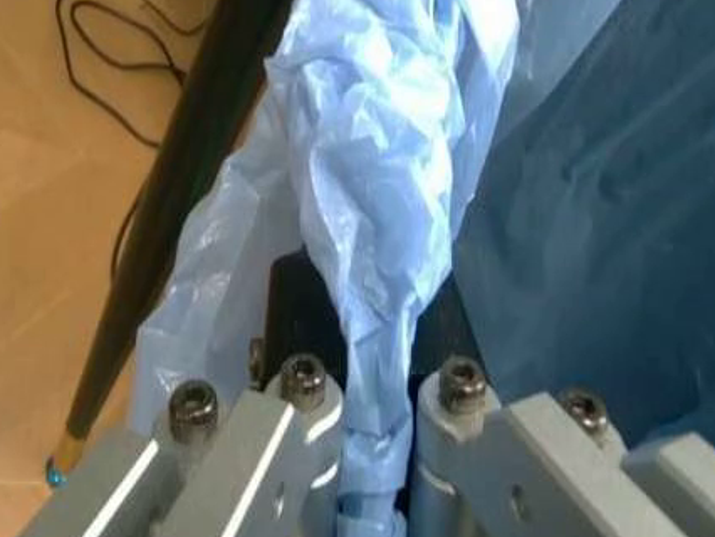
- What's the z-distance of point (388, 376) from the camera? Reply in plain English.
- Somewhere near 9.9cm.
- What's the z-distance of point (91, 368) from the camera? Reply in plain English.
- Somewhere near 52.1cm.
- What's the z-distance of point (81, 324) from the camera? Reply in plain English.
- Somewhere near 72.9cm.
- What's the z-distance of point (66, 245) from the camera? Reply in plain English.
- Somewhere near 76.0cm.
- What's the z-distance of point (547, 123) from the camera? Reply in plain English.
- Somewhere near 17.4cm.
